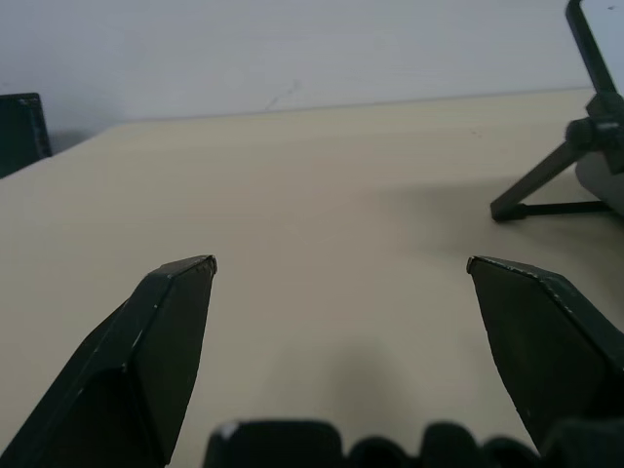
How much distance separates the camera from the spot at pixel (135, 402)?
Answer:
approximately 6.1cm
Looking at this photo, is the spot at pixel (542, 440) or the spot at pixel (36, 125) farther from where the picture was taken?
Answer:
the spot at pixel (36, 125)
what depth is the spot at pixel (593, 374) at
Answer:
approximately 6.1cm
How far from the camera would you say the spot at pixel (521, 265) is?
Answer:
approximately 8.6cm
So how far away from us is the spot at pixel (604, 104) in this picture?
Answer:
approximately 14.8cm
